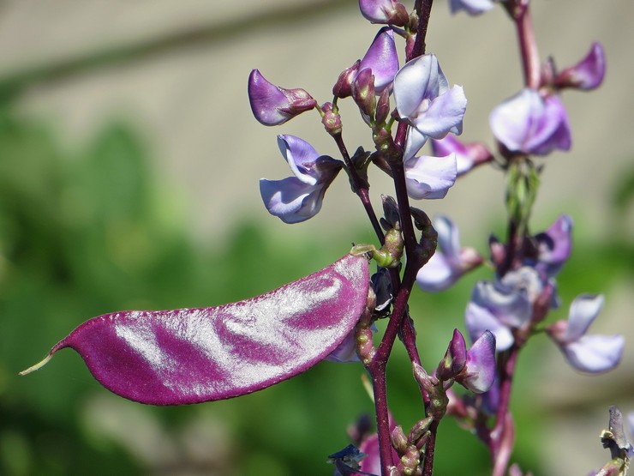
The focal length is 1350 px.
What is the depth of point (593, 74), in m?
0.379
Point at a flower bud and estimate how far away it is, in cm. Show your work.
Location: (276, 100)
Opposite edges: (248, 93), (309, 110)
Apparent size = √((309 − 248)² + (110 − 93)²) = 63 px
Actual size ≈ 1.4 cm
Distance = focal length × actual size ÷ apparent size = 1350 × 1.4 ÷ 63 = 30.0 cm
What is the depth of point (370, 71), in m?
0.281
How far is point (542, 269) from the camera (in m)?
0.363
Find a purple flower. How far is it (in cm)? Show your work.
Location: (427, 103)
Opposite edges: (421, 56), (433, 138)
Apparent size = √((433 − 421)² + (138 − 56)²) = 83 px
Actual size ≈ 1.7 cm
Distance = focal length × actual size ÷ apparent size = 1350 × 1.7 ÷ 83 = 27.7 cm
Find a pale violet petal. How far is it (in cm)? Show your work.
Location: (595, 352)
Opposite edges: (565, 356), (622, 349)
Apparent size = √((622 − 565)² + (356 − 349)²) = 57 px
Actual size ≈ 1.5 cm
Distance = focal length × actual size ÷ apparent size = 1350 × 1.5 ÷ 57 = 35.5 cm
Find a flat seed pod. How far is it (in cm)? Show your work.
Location: (223, 340)
Opposite edges: (22, 373), (364, 304)
Apparent size = √((364 − 22)² + (373 − 304)²) = 349 px
Actual size ≈ 7.3 cm
Distance = focal length × actual size ÷ apparent size = 1350 × 7.3 ÷ 349 = 28.2 cm
